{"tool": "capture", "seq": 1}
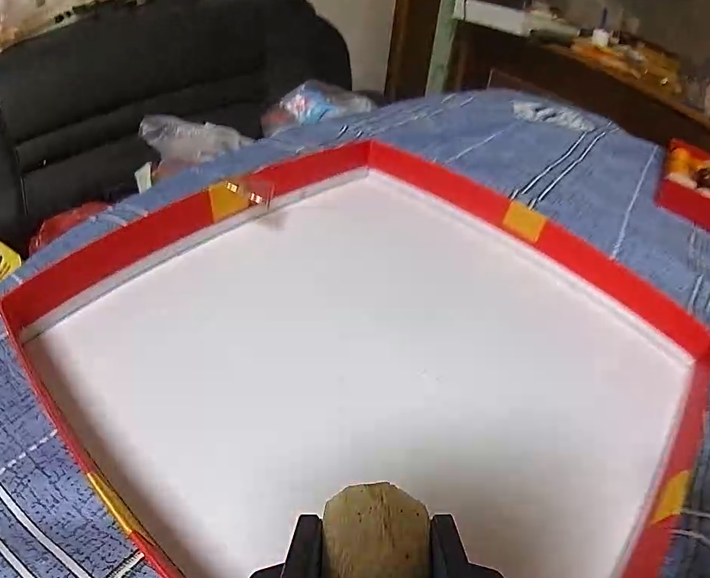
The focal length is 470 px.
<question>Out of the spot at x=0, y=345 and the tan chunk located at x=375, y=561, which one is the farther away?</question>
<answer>The spot at x=0, y=345</answer>
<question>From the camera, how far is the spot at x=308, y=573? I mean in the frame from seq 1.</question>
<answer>Approx. 83 mm</answer>
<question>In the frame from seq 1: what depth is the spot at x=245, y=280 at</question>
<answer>Approx. 229 mm</answer>
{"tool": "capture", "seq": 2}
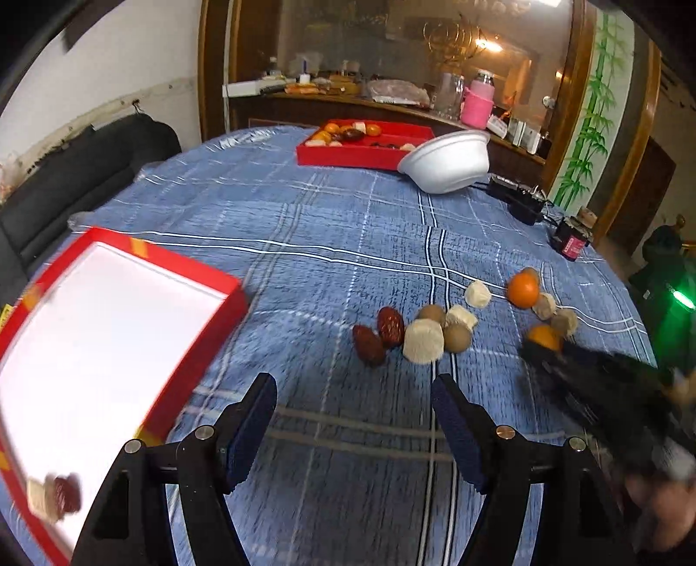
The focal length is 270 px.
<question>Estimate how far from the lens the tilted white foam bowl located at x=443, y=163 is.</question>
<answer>Approx. 287 mm</answer>
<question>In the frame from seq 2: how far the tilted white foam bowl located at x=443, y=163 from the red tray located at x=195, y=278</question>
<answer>Approx. 305 mm</answer>
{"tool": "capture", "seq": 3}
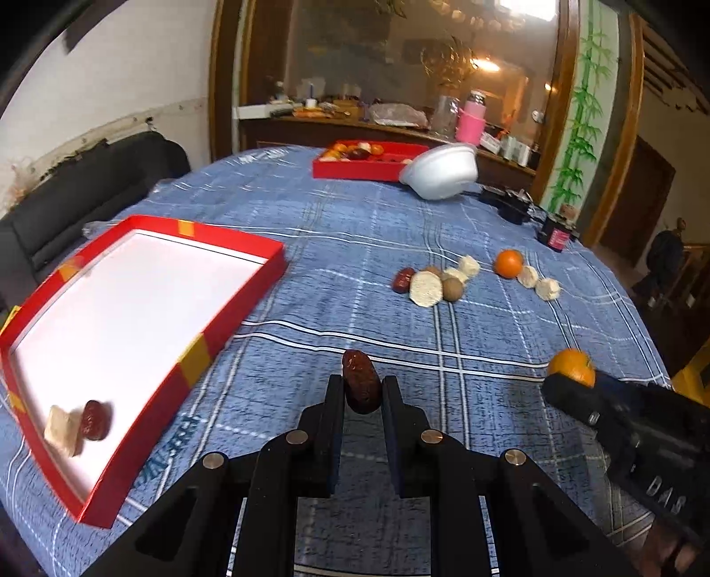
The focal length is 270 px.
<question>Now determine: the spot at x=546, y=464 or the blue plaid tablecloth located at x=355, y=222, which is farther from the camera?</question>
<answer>The blue plaid tablecloth located at x=355, y=222</answer>
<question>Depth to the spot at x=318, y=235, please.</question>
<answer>Approx. 298 mm</answer>
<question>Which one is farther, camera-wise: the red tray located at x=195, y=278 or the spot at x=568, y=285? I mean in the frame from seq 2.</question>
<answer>The spot at x=568, y=285</answer>
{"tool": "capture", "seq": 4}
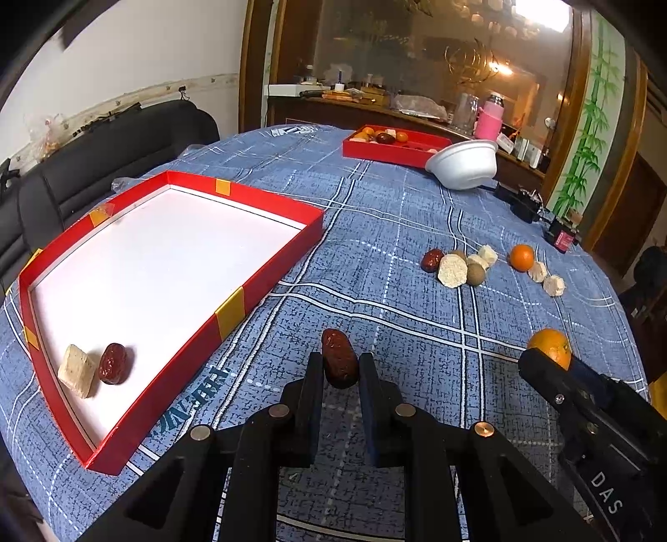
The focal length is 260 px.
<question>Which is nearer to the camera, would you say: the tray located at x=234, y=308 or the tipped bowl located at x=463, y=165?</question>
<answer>The tray</answer>
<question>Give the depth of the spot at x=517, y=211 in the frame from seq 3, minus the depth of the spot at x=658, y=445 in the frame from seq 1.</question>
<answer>251 mm</answer>
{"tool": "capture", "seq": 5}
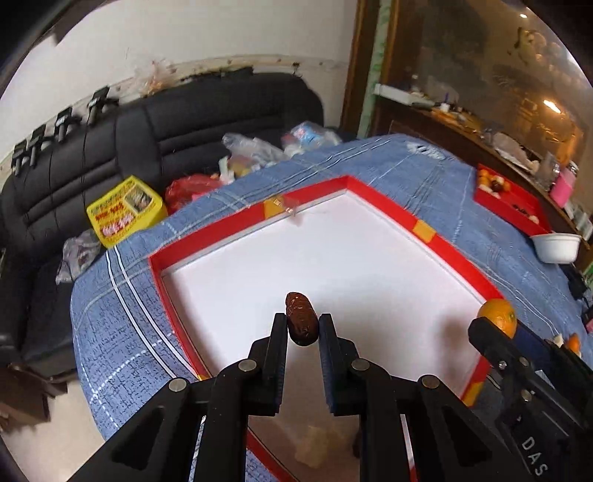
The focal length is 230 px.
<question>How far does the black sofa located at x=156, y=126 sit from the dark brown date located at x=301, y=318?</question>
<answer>Approx. 1016 mm</answer>
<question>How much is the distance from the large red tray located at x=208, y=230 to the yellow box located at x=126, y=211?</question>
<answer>Approx. 601 mm</answer>
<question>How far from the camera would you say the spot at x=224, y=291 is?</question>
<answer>Approx. 183 mm</answer>
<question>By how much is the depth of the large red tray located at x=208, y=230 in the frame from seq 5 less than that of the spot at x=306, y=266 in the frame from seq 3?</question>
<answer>57 mm</answer>
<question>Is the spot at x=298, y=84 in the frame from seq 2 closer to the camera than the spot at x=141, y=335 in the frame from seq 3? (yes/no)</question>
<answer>No</answer>
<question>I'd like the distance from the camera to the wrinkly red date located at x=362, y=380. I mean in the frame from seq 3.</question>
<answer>Approx. 114 mm</answer>
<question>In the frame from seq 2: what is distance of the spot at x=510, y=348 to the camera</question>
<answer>Approx. 194 mm</answer>
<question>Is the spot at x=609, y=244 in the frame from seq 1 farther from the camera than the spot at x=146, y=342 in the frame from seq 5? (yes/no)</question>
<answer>Yes</answer>
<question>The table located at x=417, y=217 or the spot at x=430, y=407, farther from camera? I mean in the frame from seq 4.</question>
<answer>The table located at x=417, y=217</answer>
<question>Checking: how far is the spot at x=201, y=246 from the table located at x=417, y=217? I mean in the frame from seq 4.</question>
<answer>Approx. 252 mm</answer>
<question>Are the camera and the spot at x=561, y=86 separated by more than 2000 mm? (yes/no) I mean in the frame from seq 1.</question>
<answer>No</answer>
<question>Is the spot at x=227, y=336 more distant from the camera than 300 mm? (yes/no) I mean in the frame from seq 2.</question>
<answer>No</answer>
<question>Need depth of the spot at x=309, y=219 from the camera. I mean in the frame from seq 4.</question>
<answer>Approx. 234 mm</answer>
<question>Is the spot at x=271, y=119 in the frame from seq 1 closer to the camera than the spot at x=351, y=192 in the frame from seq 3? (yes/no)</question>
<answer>No</answer>
